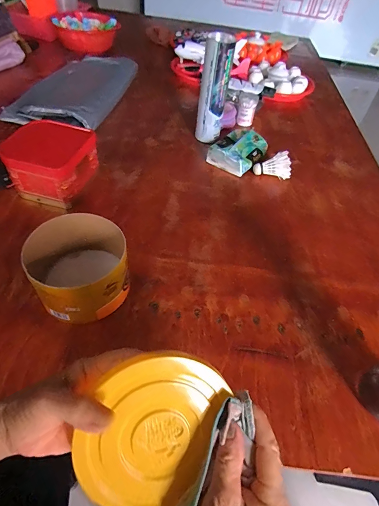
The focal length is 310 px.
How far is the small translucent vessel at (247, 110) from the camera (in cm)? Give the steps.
Endpoints: (249, 93), (243, 127)
Actual size ≈ 9.8 cm
Size in pixels = √((249 - 243)² + (127 - 93)²) = 35 px
Depth = focal length · actual size / size in pixels = 310 · 9.8 / 35 = 86.8 cm
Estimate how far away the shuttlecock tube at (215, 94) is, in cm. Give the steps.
Endpoints: (223, 32), (205, 143)
Actual size ≈ 27.3 cm
Size in pixels = √((223 - 205)² + (143 - 32)²) = 112 px
Depth = focal length · actual size / size in pixels = 310 · 27.3 / 112 = 75.6 cm
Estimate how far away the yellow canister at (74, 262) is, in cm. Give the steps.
Endpoints: (74, 212), (74, 323)
Actual size ≈ 16.6 cm
Size in pixels = 323 - 212 = 111 px
Depth = focal length · actual size / size in pixels = 310 · 16.6 / 111 = 46.4 cm
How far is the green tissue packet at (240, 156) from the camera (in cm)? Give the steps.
Endpoints: (216, 167), (257, 132)
Actual size ≈ 13.2 cm
Size in pixels = √((257 - 216)² + (167 - 132)²) = 54 px
Depth = focal length · actual size / size in pixels = 310 · 13.2 / 54 = 75.8 cm
